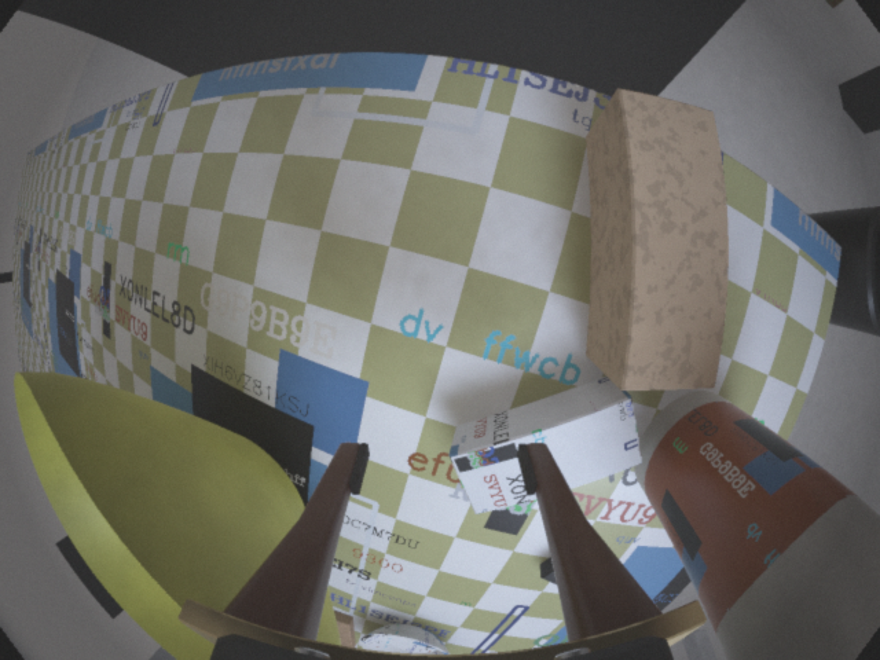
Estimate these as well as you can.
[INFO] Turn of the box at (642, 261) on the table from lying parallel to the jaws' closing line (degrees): 90
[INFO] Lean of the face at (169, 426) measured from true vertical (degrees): 30
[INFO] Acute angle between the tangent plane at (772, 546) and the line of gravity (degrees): 0
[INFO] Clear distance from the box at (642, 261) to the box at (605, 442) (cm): 0.8
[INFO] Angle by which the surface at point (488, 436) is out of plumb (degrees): 0
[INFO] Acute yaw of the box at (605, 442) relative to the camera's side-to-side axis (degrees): 21
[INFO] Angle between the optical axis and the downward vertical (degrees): 14
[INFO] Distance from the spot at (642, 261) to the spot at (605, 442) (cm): 6.8
